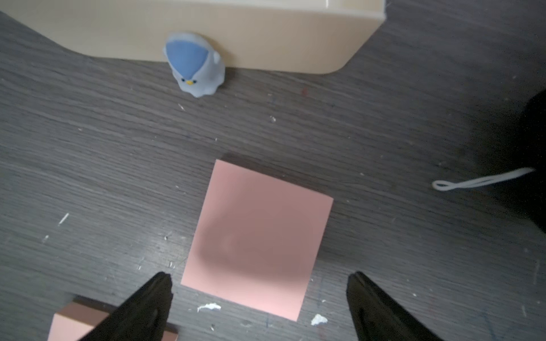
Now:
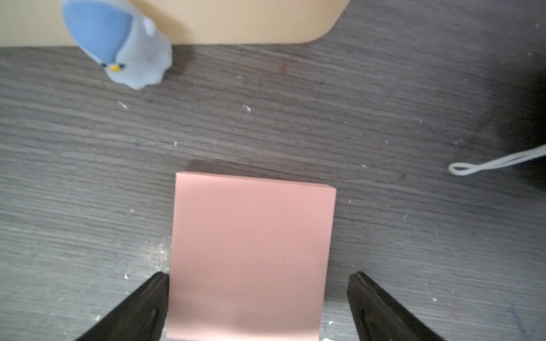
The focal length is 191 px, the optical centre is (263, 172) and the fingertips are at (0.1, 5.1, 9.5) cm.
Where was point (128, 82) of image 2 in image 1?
[193, 92]
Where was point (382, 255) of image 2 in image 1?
[371, 249]
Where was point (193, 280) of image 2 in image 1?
[210, 248]
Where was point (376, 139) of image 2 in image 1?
[373, 153]
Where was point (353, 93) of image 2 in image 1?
[357, 116]
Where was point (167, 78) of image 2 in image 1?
[217, 91]
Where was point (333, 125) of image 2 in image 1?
[339, 138]
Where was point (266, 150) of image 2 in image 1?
[284, 152]
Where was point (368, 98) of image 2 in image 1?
[369, 120]
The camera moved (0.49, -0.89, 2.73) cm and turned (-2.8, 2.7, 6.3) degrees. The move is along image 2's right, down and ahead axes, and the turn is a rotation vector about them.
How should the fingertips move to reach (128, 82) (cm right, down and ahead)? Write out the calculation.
Same point in image 1: (193, 92)
Lens distortion: small
Without the rotation = (193, 92) rotated by (2.8, -2.7, -6.3) degrees = (172, 88)
Disparity in x = 172 − 128 = 44 px
Pixels from centre = 172 − 263 = -91 px
Depth = (focal length × move right − pixels from centre × move ahead) / disparity = (191 × 0.49 − (-91) × 2.73) / 44 = (93.59 − (-248.43)) / 44 = 342.02 / 44 = 7.8 cm
Right of the camera ≈ -5.4 cm
Down from the camera ≈ -3.4 cm
Offset = (right, down, depth) − fingertips = (-5.4, -3.4, 7.8) − (0.1, 5.1, 9.5) = (-5.5, -8.5, -1.7) cm
Between the fingers? no
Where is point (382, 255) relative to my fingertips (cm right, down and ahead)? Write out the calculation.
Same point in image 1: (371, 249)
Lens distortion: small
Without the rotation = (371, 249) rotated by (2.8, -2.7, -6.3) degrees = (365, 225)
Disparity in y = 225 − 255 = -30 px
Pixels from centre = 225 − 172 = 53 px
Depth = (focal length × move down − pixels from centre × move ahead) / disparity = (191 × (-0.89) − 53 × 2.73) / (-30) = (-169.99 − 144.69) / (-30) = -314.68 / (-30) = 10.5 cm
Right of the camera ≈ 6.6 cm
Down from the camera ≈ 4.3 cm
Offset = (right, down, depth) − fingertips = (6.6, 4.3, 10.5) − (0.1, 5.1, 9.5) = (6.5, -0.8, 1.0) cm
Between the fingers? no
